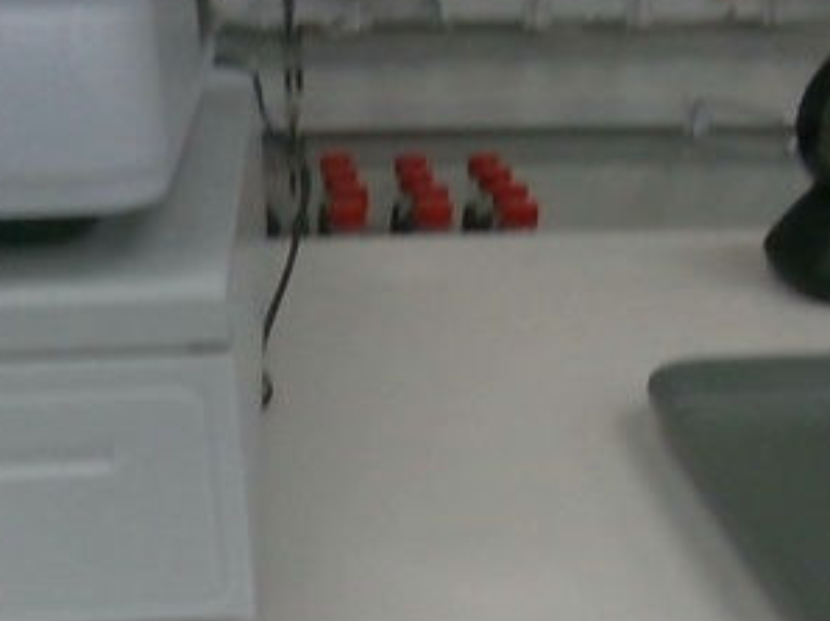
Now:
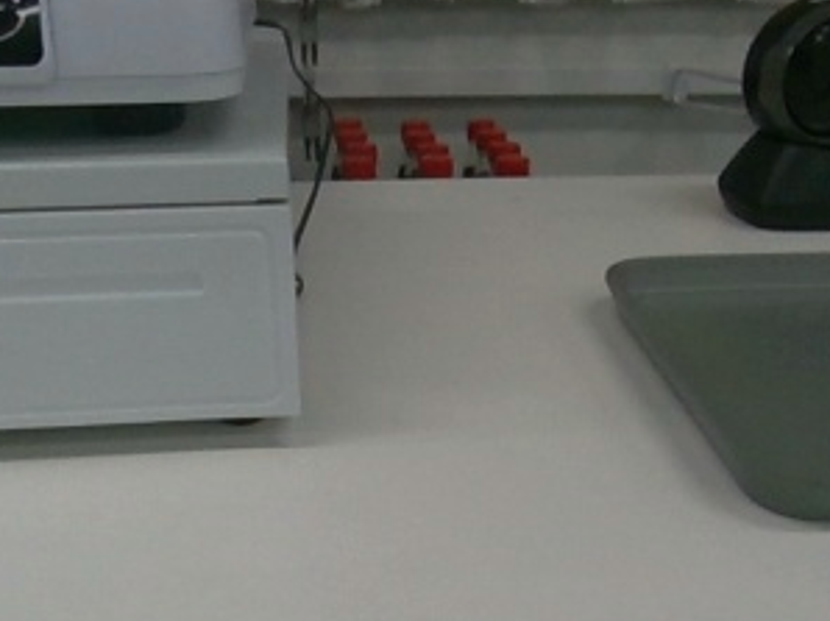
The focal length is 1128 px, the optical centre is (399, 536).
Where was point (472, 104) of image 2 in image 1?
[472, 137]
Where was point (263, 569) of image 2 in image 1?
out of view
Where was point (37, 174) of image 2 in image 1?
out of view
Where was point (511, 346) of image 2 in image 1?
[531, 482]
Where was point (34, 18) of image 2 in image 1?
out of view
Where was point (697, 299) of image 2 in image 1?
[759, 411]
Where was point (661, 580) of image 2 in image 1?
out of view
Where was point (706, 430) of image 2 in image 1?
out of view
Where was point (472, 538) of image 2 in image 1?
out of view
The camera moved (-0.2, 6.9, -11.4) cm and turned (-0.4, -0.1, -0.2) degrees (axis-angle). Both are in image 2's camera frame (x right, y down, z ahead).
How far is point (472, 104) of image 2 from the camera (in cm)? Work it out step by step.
In image 1: (472, 137)
Lens distortion: small
Without the rotation = (472, 137) rotated by (0.4, 0.1, 0.2) degrees = (476, 128)
Parallax in y = 128 - 104 = 24 px
Pixels from centre = 128 - 536 = -408 px
Depth = (focal length * move down - pixels from centre * move ahead) / parallax = (1128 * 6.9 - (-408) * (-11.4)) / 24 = (7783.2 - 4651.2) / 24 = 3132 / 24 = 130.5 cm
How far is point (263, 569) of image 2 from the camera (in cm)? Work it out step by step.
In image 1: out of view, so can't triangulate
Estimated depth ~ 37.2 cm
